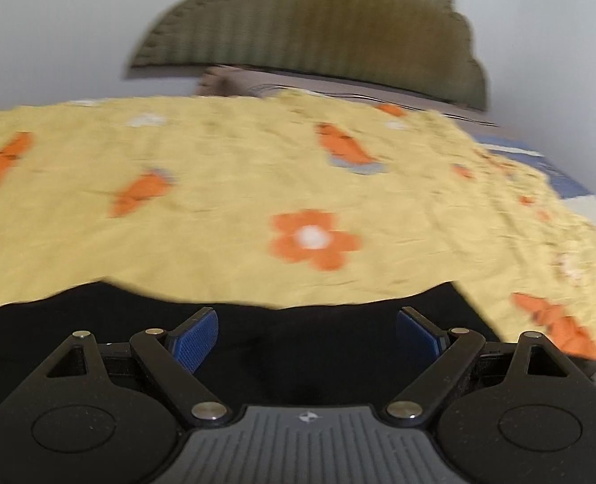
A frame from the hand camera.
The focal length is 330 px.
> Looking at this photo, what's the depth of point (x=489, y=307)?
Around 31.1 centimeters
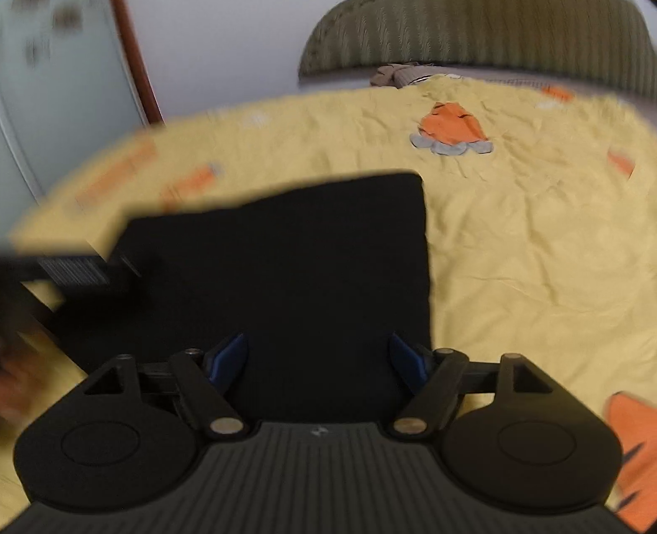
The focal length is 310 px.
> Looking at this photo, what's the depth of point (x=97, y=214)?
Around 43.7 centimeters
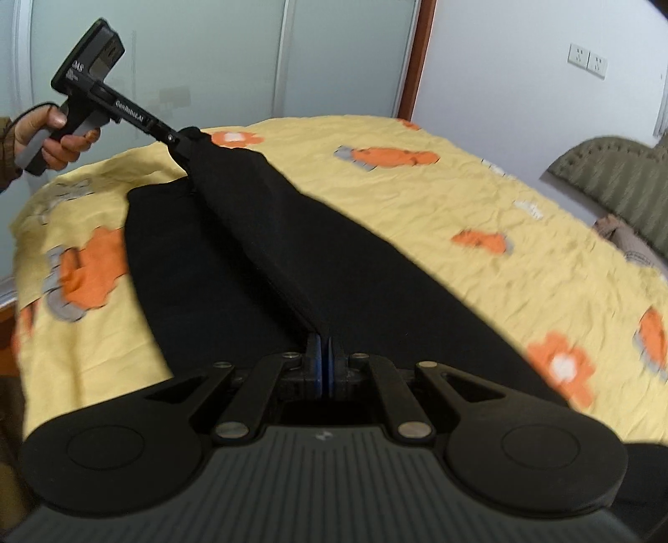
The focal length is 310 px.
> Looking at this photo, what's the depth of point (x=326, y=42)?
Around 87.6 centimeters
